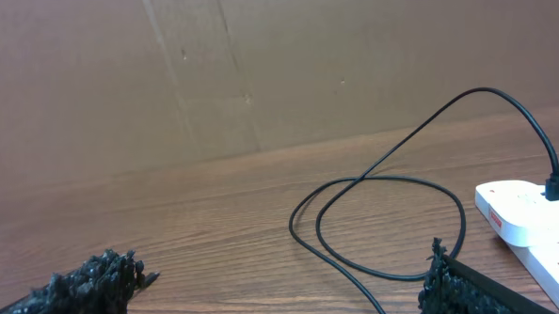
the surface at x=80, y=221 camera distance = 57 cm.
camera-to-surface at x=349, y=248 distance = 35 cm.
the surface at x=167, y=193 camera range = 59 cm.
nearest pick (the surface at x=274, y=107, the surface at x=500, y=178) = The surface at x=500, y=178.
distance camera to the surface at x=153, y=14 = 57 cm.
the surface at x=424, y=66 camera distance = 55 cm.
measured distance the surface at x=500, y=178 to the surface at x=80, y=221 = 69 cm.
